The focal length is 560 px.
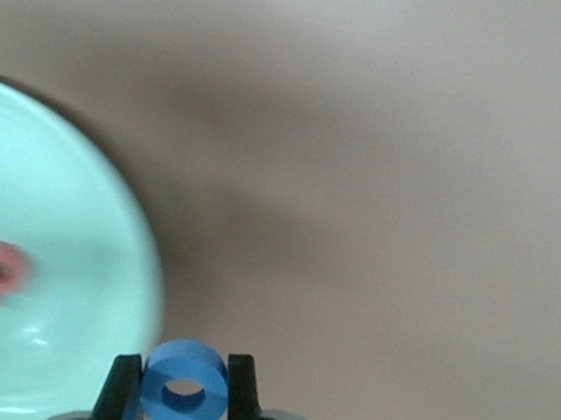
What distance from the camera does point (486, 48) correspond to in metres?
0.238

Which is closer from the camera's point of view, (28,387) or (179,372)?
(179,372)

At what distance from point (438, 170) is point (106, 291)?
163mm

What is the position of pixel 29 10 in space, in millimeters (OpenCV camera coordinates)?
(-105, -83, 220)

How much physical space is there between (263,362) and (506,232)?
0.438 feet

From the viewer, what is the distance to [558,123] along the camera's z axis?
0.828 feet

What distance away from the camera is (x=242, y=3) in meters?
0.225

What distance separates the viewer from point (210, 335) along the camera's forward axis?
28.6 centimetres

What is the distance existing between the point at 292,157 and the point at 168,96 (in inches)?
2.39

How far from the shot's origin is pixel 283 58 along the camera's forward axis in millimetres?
235

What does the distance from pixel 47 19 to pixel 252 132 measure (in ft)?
0.328

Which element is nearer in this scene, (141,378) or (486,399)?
(141,378)

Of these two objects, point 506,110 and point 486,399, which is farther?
point 486,399

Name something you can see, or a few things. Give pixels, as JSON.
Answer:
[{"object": "small blue ring-shaped letter", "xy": [181, 387]}]

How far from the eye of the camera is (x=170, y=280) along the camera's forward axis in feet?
0.894

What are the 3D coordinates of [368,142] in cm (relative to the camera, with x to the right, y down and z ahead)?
(3.8, -3.0, 25.1)

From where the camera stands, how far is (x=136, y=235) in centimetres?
23.7

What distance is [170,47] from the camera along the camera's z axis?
23.0cm
